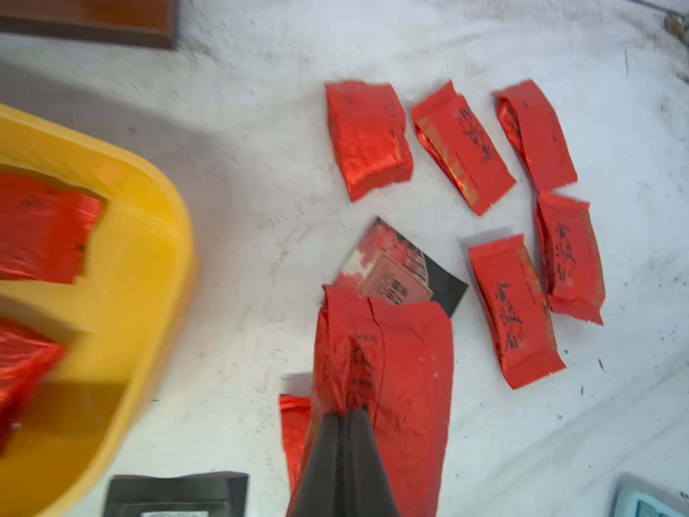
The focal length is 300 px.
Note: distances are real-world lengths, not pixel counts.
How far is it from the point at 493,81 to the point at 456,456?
0.32m

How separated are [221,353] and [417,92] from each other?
0.26 m

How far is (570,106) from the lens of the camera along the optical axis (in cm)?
32.0

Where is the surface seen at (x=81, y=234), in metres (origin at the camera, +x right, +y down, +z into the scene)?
(-0.167, -0.014, 0.190)

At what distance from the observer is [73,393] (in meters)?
0.18

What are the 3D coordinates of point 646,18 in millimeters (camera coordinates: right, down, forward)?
(375, -278, 378)

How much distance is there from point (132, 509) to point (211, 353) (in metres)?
0.09

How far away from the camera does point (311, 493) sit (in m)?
0.06

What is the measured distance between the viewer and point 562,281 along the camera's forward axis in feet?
0.83

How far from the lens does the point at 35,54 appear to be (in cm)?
21.4

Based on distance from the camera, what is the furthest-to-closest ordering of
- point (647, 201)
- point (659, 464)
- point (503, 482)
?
point (647, 201)
point (659, 464)
point (503, 482)

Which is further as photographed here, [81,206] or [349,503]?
[81,206]

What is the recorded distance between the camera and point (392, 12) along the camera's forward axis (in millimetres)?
292

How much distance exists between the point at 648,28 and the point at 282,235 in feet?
1.68

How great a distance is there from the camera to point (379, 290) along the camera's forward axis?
0.23 m

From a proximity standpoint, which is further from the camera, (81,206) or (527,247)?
(527,247)

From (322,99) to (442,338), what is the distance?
21.6cm

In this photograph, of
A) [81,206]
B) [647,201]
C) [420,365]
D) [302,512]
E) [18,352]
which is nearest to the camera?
[302,512]

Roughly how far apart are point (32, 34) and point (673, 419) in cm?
59.0

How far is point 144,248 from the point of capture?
0.20 m

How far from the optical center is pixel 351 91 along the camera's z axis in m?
0.24

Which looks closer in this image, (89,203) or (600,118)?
(89,203)

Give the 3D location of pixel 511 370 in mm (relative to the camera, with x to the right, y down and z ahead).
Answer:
(130, 81, 237)
